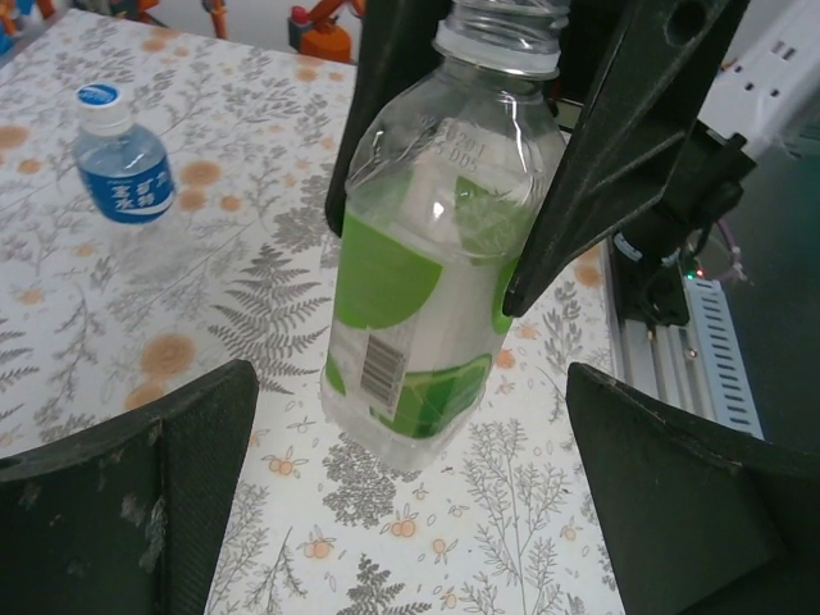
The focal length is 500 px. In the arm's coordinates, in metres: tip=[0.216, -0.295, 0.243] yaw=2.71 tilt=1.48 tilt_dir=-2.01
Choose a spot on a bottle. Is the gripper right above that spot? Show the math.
Bottle: at (454, 165)
Spot straight below the gripper: (405, 393)
Gap right in the picture ≈ 0.007 m
Gap up in the picture ≈ 0.032 m
Picture right, in the arm's axes = (cos(yaw), sin(yaw)) = (cos(2.71), sin(2.71)) = (-0.908, 0.418)
Picture up, in the arm's axes = (-sin(yaw), cos(yaw)) = (-0.418, -0.908)
Move = gap right × picture right + gap up × picture up = 0.007 × (-0.908, 0.418) + 0.032 × (-0.418, -0.908) = (-0.020, -0.026) m
New position = tip + move = (0.216, -0.295) + (-0.020, -0.026) = (0.196, -0.321) m
Distance to move = √((-0.020)² + (-0.026)²) = 0.033 m
Lined up (within 0.02 m)? 0.033 ≥ 0.02, so no
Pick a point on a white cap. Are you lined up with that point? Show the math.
White cap: at (104, 108)
Spot straight below the gripper: (405, 393)
Gap right in the picture ≈ -0.193 m
Gap up in the picture ≈ 0.219 m
Picture right, in the arm's axes = (cos(yaw), sin(yaw)) = (cos(2.71), sin(2.71)) = (-0.908, 0.418)
Picture up, in the arm's axes = (-sin(yaw), cos(yaw)) = (-0.418, -0.908)
Move = gap right × picture right + gap up × picture up = -0.193 × (-0.908, 0.418) + 0.219 × (-0.418, -0.908) = (0.084, -0.280) m
New position = tip + move = (0.216, -0.295) + (0.084, -0.280) = (0.300, -0.575) m
Distance to move = √(0.084² + (-0.280)²) = 0.292 m
Lined up (within 0.02 m)? 0.292 ≥ 0.02, so no
